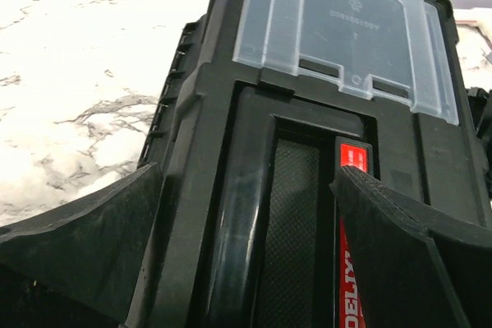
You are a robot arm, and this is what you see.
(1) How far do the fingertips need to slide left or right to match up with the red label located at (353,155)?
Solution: Around 5.2 cm to the right.
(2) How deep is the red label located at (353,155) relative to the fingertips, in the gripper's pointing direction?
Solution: It's 1.7 cm.
